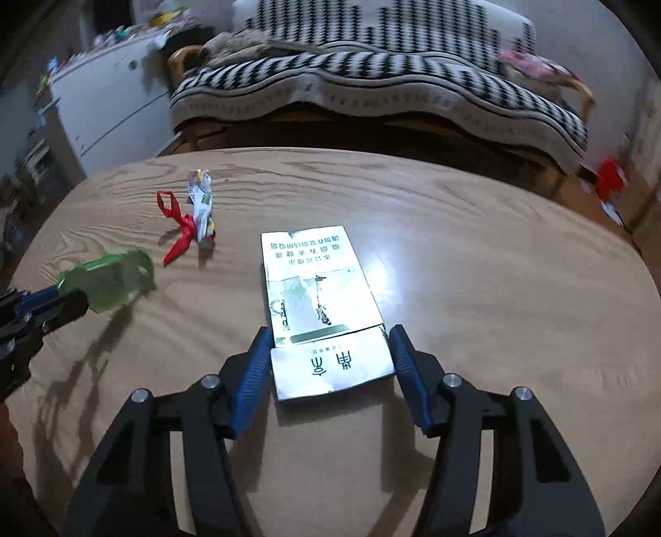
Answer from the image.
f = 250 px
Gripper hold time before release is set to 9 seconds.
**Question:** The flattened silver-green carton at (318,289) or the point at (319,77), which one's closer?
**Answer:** The flattened silver-green carton at (318,289).

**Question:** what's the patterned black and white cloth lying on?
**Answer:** The cloth is draped over the sofa behind the table.

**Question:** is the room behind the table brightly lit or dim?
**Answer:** The room in the background is fairly dim.

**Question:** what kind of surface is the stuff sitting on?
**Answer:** It's on a rounded table top with a light wood grain.

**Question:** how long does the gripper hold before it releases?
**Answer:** 9 seconds

